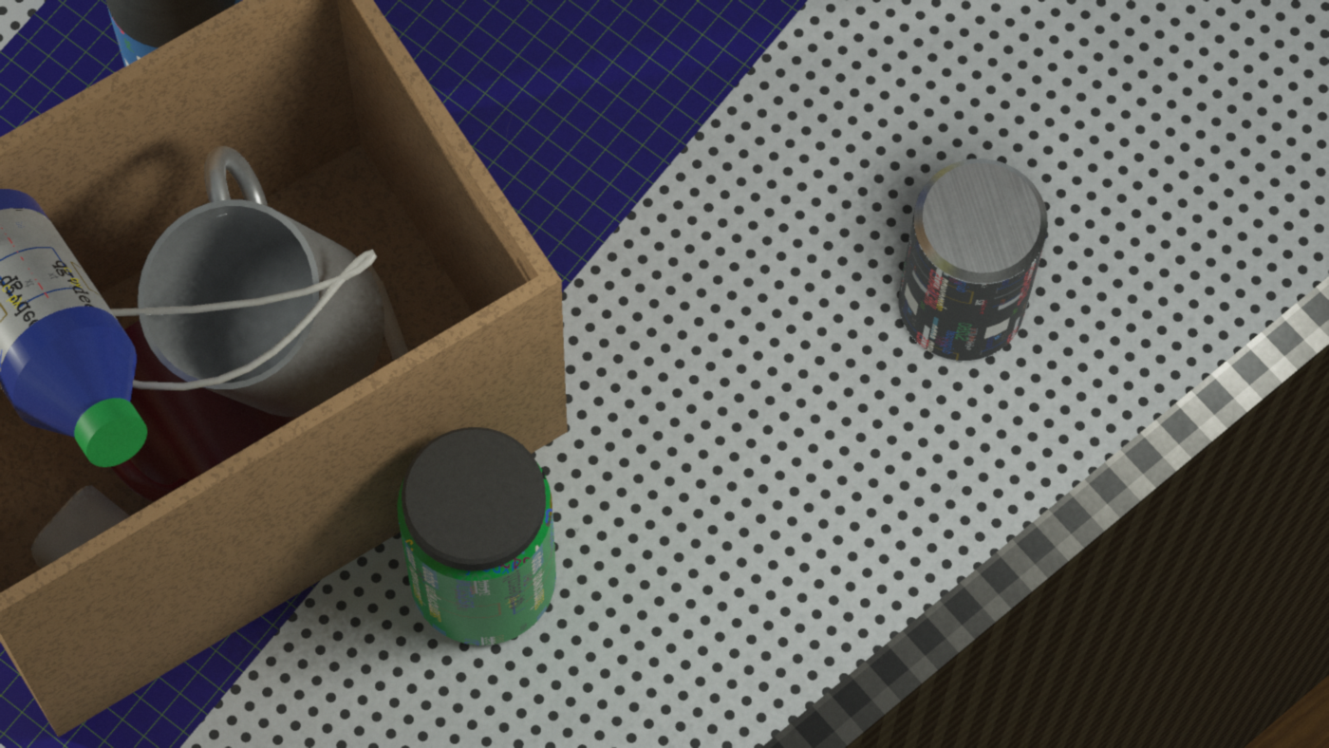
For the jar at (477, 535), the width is 7 centimeters.
